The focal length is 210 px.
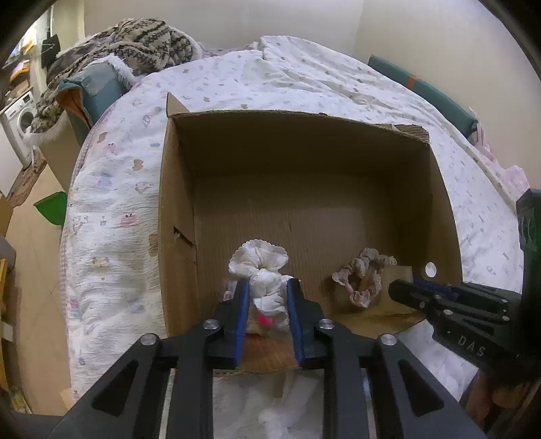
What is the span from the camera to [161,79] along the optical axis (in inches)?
16.60

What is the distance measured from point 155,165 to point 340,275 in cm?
30.9

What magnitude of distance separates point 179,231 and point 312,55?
1257mm

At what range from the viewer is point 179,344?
0.067 meters

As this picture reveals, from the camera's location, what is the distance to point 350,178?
0.854 feet

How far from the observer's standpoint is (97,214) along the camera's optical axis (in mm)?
211

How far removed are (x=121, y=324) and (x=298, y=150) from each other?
25.5cm

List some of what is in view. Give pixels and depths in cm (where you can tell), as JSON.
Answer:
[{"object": "patterned knit blanket", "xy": [135, 44]}, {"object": "open cardboard box", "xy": [440, 189], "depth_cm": 17.6}, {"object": "white scrunchie", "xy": [260, 263], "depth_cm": 13.5}, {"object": "white printed quilt", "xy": [112, 216], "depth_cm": 21.8}]

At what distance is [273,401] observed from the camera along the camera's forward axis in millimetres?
148

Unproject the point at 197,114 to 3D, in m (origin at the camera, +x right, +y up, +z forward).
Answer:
(-0.052, 0.086, 0.132)

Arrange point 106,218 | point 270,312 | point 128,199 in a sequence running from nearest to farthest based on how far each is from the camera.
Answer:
point 270,312 → point 106,218 → point 128,199

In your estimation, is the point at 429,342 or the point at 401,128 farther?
the point at 401,128

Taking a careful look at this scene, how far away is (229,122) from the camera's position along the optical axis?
146 mm

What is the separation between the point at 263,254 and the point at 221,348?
0.077 meters

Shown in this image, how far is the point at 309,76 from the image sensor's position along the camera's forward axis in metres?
0.694

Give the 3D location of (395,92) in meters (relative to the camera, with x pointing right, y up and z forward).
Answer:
(0.646, 0.693, 0.733)

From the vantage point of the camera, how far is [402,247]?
24.6cm

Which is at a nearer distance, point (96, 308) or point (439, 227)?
point (96, 308)
